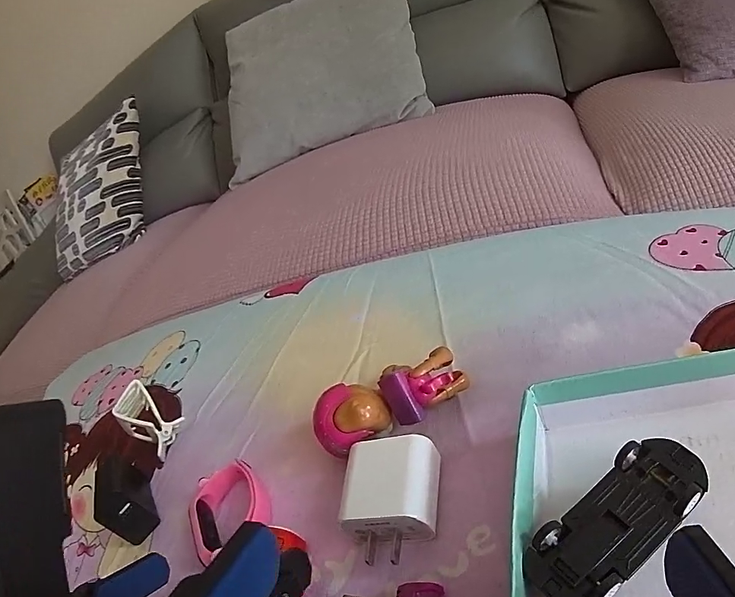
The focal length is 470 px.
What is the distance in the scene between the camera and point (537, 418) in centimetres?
18.5

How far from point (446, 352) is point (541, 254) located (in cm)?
12.5

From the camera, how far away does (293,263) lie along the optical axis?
0.498 m

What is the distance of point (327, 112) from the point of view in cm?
78.4

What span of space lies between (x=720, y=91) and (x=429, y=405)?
0.621 meters

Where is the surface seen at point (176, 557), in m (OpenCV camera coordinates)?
(-0.125, 0.146, 0.237)

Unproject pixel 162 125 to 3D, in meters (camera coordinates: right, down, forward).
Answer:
(-0.561, -0.476, 1.112)

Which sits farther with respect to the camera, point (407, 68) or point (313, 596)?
point (407, 68)

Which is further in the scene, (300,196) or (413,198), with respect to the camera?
(300,196)

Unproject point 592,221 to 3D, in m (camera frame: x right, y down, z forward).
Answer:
(0.167, -0.065, 0.326)

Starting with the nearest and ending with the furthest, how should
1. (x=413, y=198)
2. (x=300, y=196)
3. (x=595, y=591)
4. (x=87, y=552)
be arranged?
1. (x=595, y=591)
2. (x=87, y=552)
3. (x=413, y=198)
4. (x=300, y=196)

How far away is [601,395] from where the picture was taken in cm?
17.6

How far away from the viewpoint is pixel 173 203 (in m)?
1.120

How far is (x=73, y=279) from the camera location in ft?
3.682

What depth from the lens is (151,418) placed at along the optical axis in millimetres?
338

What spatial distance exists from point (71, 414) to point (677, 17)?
99.7cm

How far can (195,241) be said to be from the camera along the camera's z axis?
0.727 metres

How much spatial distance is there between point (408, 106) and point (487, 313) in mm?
588

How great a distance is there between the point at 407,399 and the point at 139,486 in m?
0.207

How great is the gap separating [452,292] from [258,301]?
8.00 inches

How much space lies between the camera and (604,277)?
0.263 metres

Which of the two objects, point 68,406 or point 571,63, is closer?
point 68,406

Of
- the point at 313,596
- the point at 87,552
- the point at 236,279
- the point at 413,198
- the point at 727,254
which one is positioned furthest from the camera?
the point at 236,279
